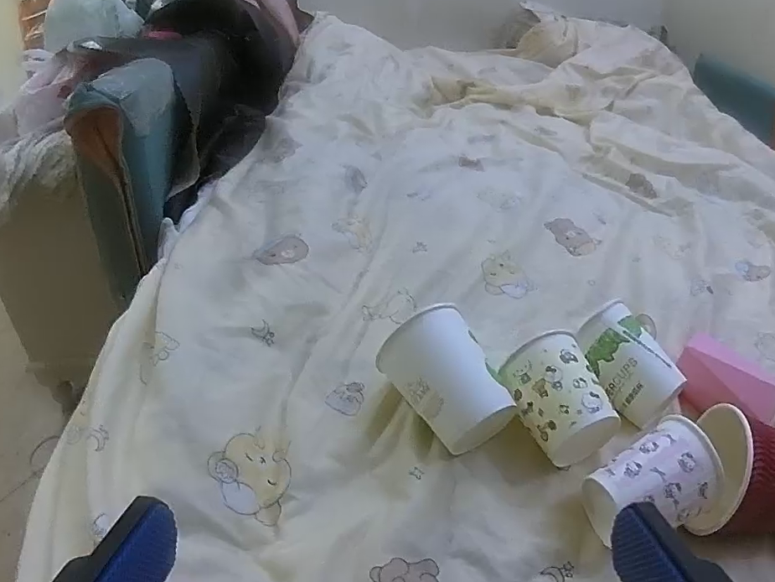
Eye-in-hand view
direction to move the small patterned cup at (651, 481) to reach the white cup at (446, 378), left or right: left
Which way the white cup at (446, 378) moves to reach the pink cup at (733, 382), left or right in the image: right.
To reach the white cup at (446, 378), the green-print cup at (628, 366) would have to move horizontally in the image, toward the left.
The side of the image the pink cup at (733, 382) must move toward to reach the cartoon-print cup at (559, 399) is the left.
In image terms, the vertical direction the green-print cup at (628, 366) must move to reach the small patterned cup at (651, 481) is down.
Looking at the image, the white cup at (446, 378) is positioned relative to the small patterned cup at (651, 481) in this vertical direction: up.
